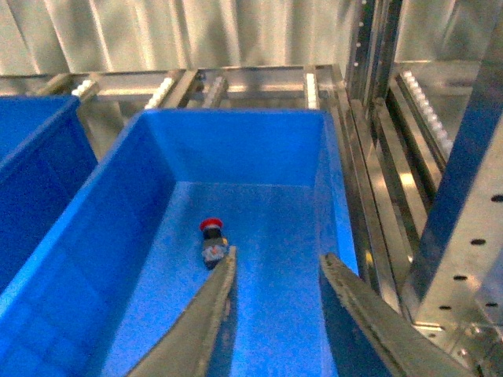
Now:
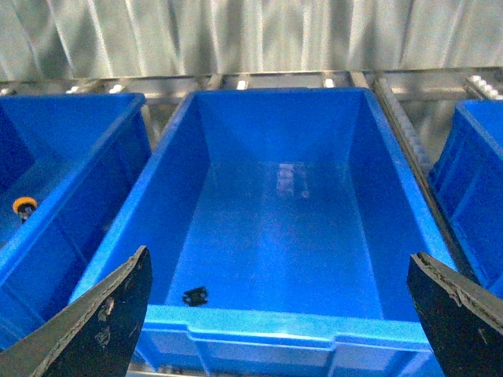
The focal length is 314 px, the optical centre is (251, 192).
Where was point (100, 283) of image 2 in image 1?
on the gripper
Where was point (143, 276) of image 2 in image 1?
on the gripper
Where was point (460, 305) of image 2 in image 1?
on the gripper
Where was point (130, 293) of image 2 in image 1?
on the gripper
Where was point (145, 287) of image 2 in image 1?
on the gripper
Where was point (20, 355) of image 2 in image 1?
on the gripper
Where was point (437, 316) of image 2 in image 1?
on the gripper
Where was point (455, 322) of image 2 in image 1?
on the gripper
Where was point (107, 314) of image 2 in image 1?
on the gripper
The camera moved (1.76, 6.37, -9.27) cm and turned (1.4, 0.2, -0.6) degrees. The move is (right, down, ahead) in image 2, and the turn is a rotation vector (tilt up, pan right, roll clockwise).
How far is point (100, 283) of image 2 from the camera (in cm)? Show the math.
Match in image 1: it moves with the camera, so can't triangulate
Depth ≈ 8.1 cm
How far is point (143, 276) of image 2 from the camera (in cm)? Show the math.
Match in image 1: it moves with the camera, so can't triangulate
Depth ≈ 9.4 cm
